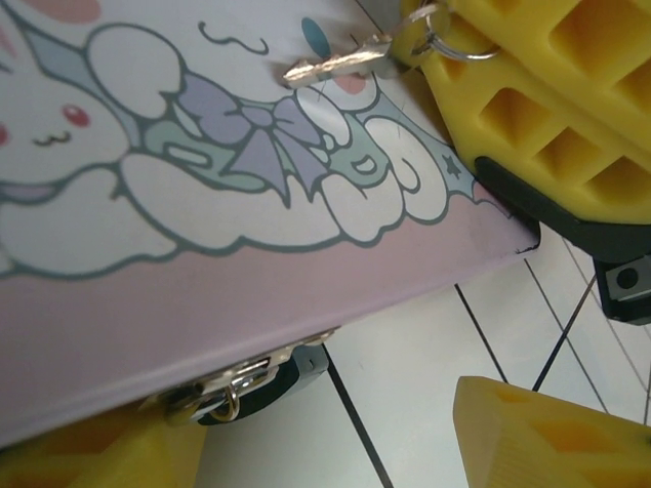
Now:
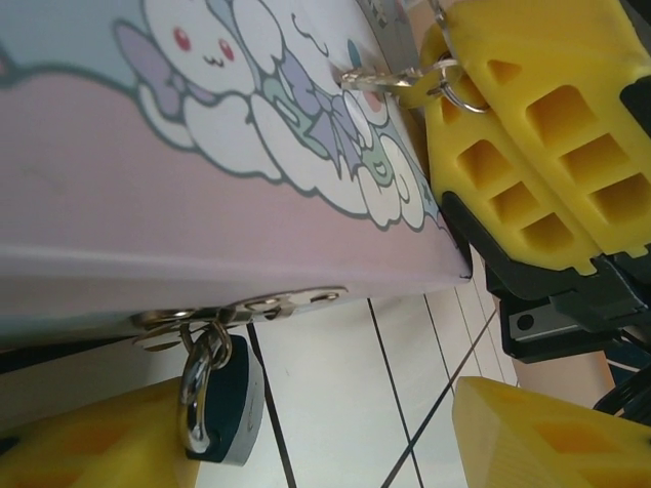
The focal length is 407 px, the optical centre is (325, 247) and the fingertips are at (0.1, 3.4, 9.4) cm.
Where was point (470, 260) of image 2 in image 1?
[534, 226]
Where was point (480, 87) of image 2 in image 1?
[479, 26]
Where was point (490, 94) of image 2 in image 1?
[495, 31]
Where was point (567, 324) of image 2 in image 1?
out of view
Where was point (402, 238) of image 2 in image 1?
[407, 242]
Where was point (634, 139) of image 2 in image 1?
out of view
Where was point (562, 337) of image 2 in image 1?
out of view
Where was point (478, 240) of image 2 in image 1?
[531, 206]
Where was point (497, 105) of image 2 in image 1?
[508, 42]
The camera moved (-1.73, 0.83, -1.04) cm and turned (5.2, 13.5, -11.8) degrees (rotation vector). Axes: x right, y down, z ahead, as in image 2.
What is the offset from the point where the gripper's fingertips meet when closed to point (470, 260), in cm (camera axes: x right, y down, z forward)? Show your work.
Same point in image 1: (534, 226)
Lens distortion: small
Corrected for the turn = (534, 226) rotated by (-5.2, -13.5, 11.8) degrees = (421, 293)
Parallax in x = 421 − 470 = -49 px
Pixels from centre = 421 − 325 = 96 px
Depth = (focal length × move right − pixels from centre × move ahead) / parallax = (407 × (-1.73) − 96 × (-1.04)) / (-49) = (-704.11 − (-99.84)) / (-49) = -604.27 / (-49) = 12.3 cm
Right of the camera = (x − centre x) × depth / focal length = (470 − 325) × 12.3 / 407 = 4.4 cm
Down from the camera = (y − centre y) × depth / focal length = (260 − 247) × 12.3 / 407 = 0.4 cm
Offset = (right, down, depth) − fingertips = (4.4, 0.4, 12.3) − (0.1, 3.4, 9.4) = (4.3, -3.0, 2.9) cm
Would the fingertips close on that exact spot? no
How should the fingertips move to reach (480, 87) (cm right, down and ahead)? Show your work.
Same point in image 1: (479, 26)
Lens distortion: small
Corrected for the turn = (479, 26) rotated by (-5.2, -13.5, 11.8) degrees = (407, 107)
Parallax in x = 407 − 480 = -73 px
Pixels from centre = 407 − 325 = 82 px
Depth = (focal length × move right − pixels from centre × move ahead) / parallax = (407 × (-1.73) − 82 × (-1.04)) / (-73) = (-704.11 − (-85.28)) / (-73) = -618.83 / (-73) = 8.5 cm
Right of the camera = (x − centre x) × depth / focal length = (480 − 325) × 8.5 / 407 = 3.2 cm
Down from the camera = (y − centre y) × depth / focal length = (87 − 247) × 8.5 / 407 = -3.3 cm
Offset = (right, down, depth) − fingertips = (3.2, -3.3, 8.5) − (0.1, 3.4, 9.4) = (3.1, -6.7, -0.9) cm
Would the fingertips close on that exact spot? no
